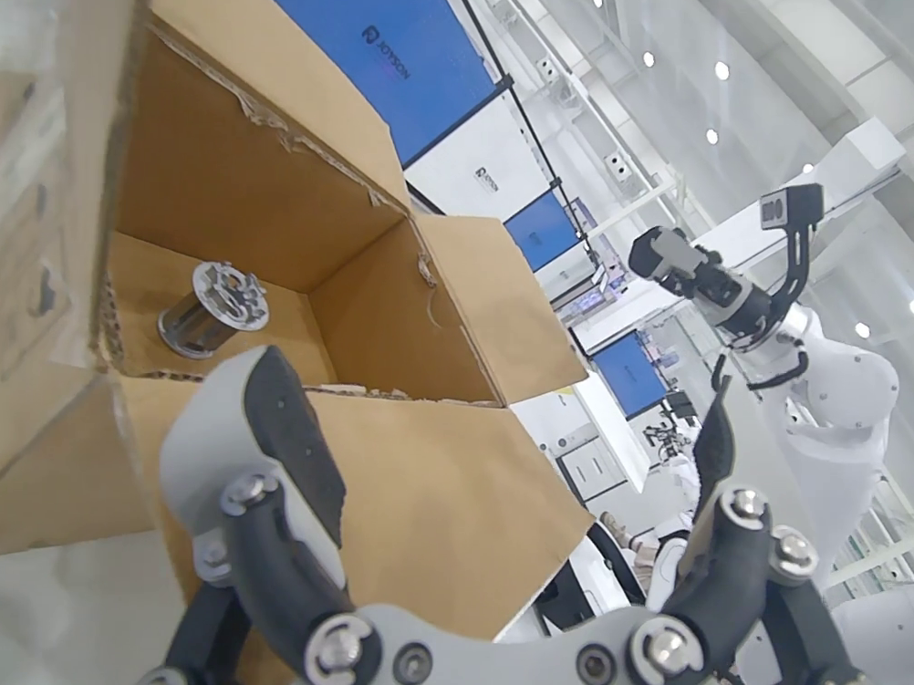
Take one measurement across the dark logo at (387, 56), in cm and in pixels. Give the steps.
Real size ≈ 33.5 cm
Edges: (365, 27), (404, 78)
Size in pixels = √((404 − 365)² + (78 − 27)²) = 64 px
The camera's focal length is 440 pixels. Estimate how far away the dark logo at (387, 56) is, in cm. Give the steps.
Distance from the camera = focal length × real size ÷ size in pixels = 440 × 33.5 ÷ 64 = 230.3 cm
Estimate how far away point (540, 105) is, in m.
5.918
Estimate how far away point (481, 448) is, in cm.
28.1
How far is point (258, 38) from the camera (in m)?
0.300
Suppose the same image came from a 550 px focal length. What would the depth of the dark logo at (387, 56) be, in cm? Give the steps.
Distance from the camera = focal length × real size ÷ size in pixels = 550 × 33.5 ÷ 64 = 287.9 cm
